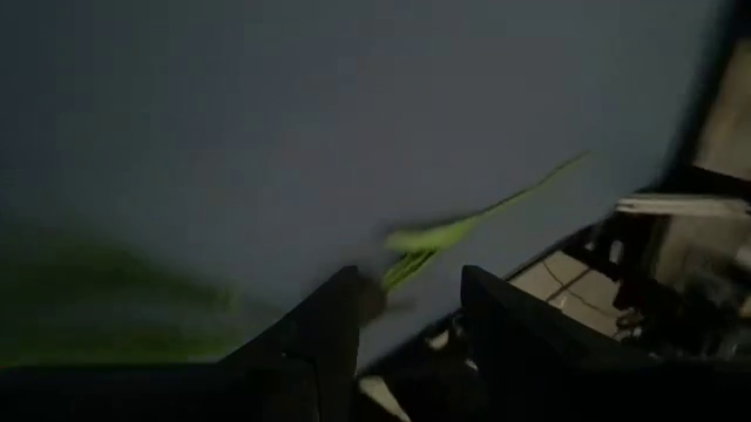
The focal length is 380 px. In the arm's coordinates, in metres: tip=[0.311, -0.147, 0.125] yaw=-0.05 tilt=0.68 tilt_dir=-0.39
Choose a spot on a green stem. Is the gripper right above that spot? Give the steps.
Green stem: pixel (471, 223)
Spot straight below the gripper: (251, 150)
Offset right in the image ≈ 0.172 m
Offset up in the image ≈ -0.107 m
Image right, in the arm's axes = (cos(yaw), sin(yaw)) = (cos(-0.05), sin(-0.05)) = (0.999, -0.050)
Image up, in the arm's axes = (-sin(yaw), cos(yaw)) = (0.050, 0.999)
Move = offset right * image right + offset up * image up = 0.172 * (0.999, -0.050) + (-0.107) * (0.050, 0.999) = (0.166, -0.115) m
Target = tip + move = (0.311, -0.147) + (0.166, -0.115) = (0.477, -0.262) m
Length of the move = sqrt(0.166^2 + (-0.115)^2) = 0.202 m
Lined up (within 0.02 m)? 0.202 >= 0.02, so no
